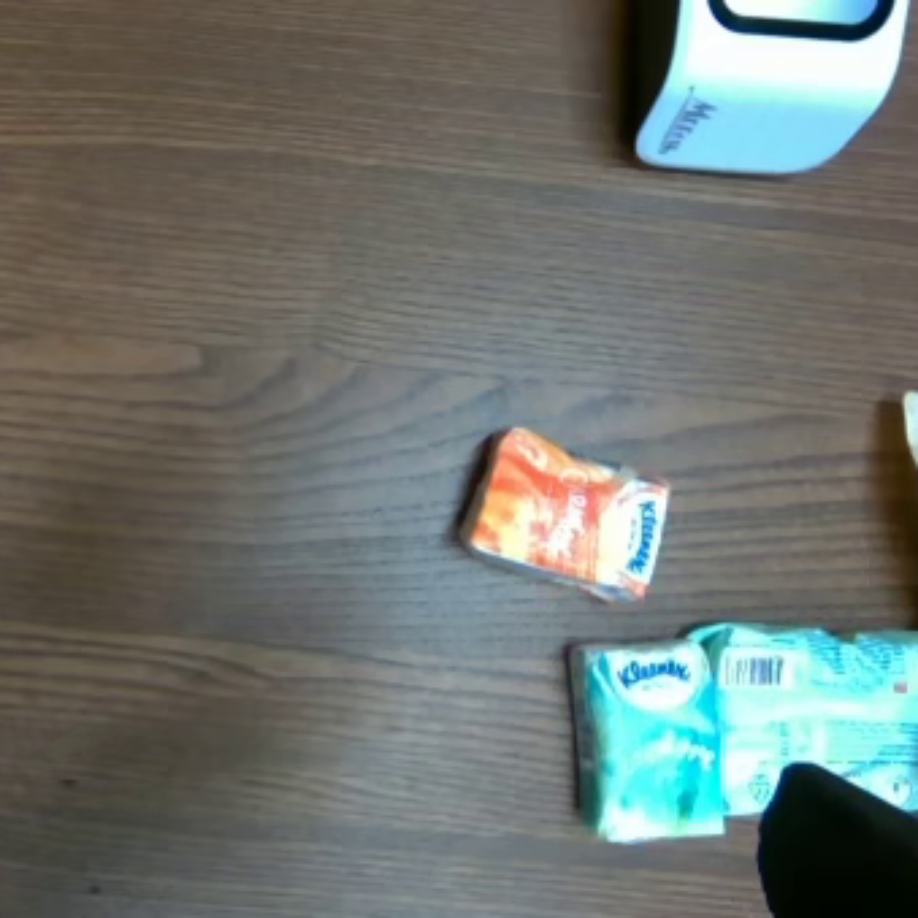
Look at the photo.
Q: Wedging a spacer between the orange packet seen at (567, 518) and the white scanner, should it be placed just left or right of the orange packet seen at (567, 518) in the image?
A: right
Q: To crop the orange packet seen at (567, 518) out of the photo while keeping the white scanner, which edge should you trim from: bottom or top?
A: bottom
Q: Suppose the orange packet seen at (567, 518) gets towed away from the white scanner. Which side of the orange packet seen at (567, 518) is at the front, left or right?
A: left
